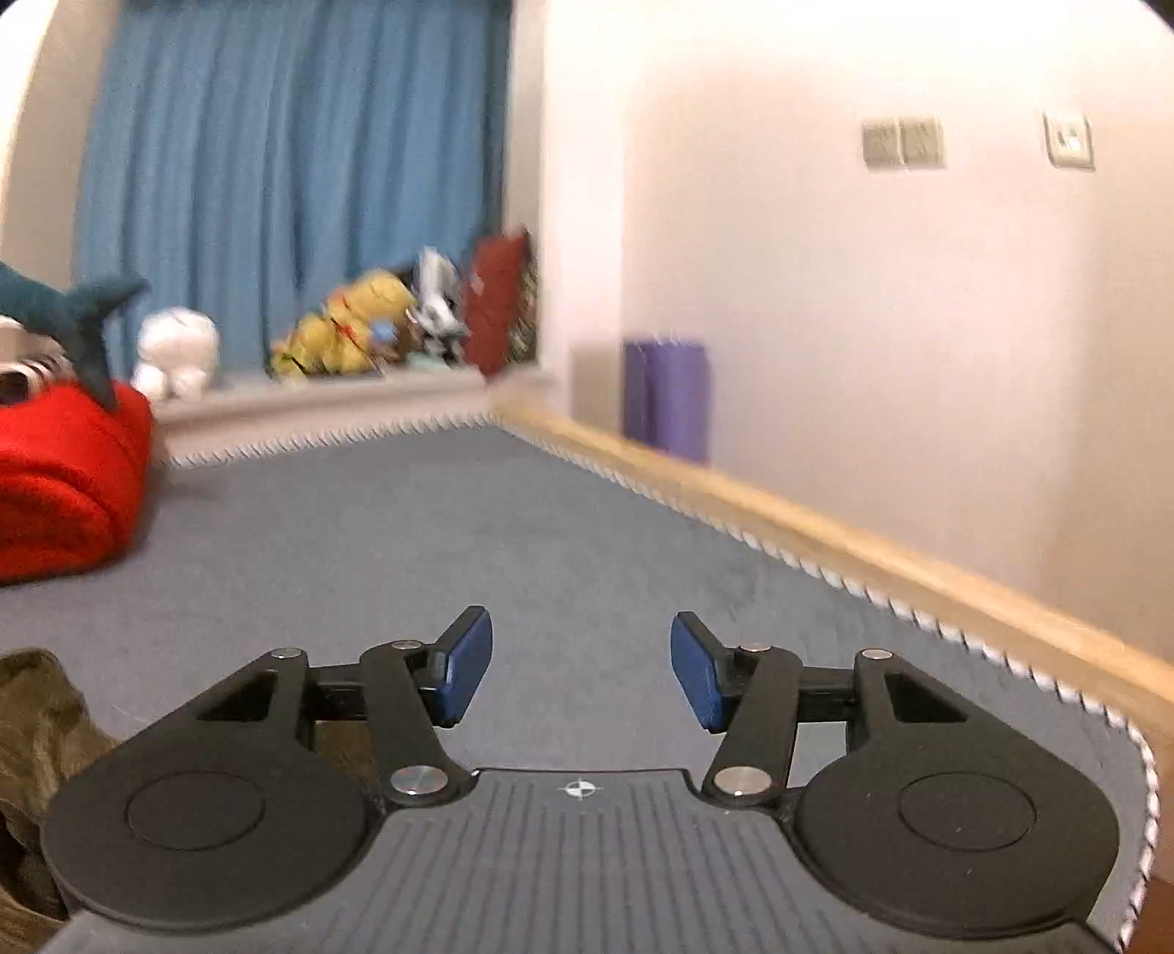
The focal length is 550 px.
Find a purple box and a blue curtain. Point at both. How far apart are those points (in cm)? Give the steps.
Purple box: pixel (668, 397), depth ≈ 121.5 cm
Blue curtain: pixel (294, 169), depth ≈ 148.1 cm
Difference across the image ≈ 153.6 cm
Depth difference = 148.1 - 121.5 = 26.6 cm
Distance = √(difference across the image² + depth difference²) = √(153.6² + 26.6²) = 155.9 cm
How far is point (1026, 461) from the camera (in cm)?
68.4
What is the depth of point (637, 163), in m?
1.321
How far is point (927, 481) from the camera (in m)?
0.861
